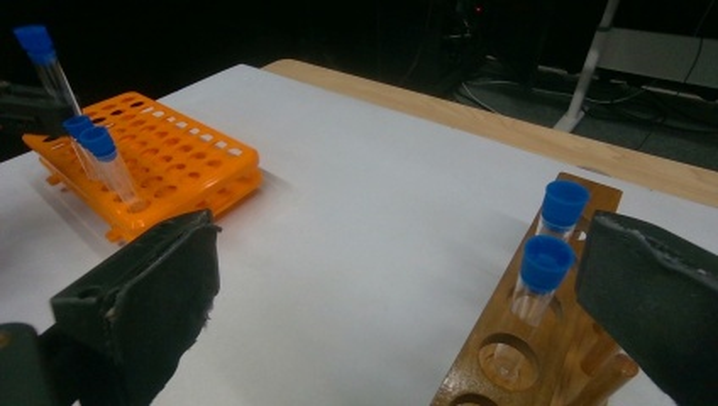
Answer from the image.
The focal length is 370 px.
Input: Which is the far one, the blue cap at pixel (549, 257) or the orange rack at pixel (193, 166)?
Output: orange rack
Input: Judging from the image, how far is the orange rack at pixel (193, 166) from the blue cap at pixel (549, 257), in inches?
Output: 11
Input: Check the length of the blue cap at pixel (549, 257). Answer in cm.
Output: 2
